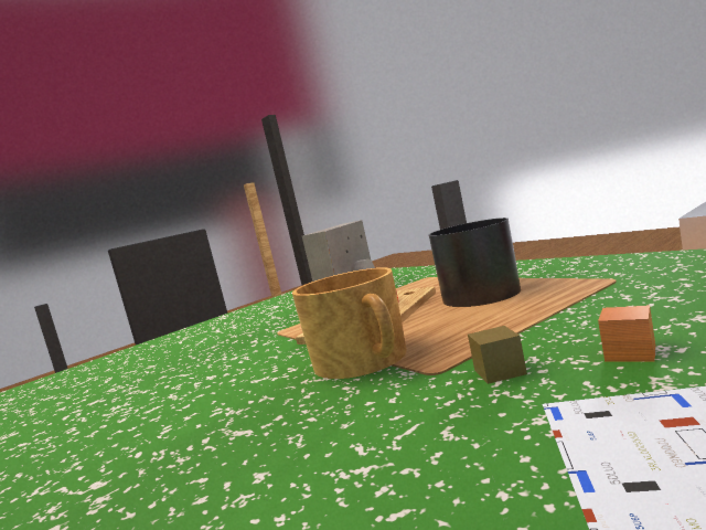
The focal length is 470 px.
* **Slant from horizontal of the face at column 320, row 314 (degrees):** 89
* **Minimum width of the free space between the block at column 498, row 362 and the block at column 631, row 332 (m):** 0.050
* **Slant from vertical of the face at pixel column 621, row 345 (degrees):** 0
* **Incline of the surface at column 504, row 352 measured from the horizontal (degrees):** 90
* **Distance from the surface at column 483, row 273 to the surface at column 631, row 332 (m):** 0.206
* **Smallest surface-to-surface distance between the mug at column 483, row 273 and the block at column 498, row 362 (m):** 0.162
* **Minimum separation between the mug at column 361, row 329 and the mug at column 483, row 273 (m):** 0.106
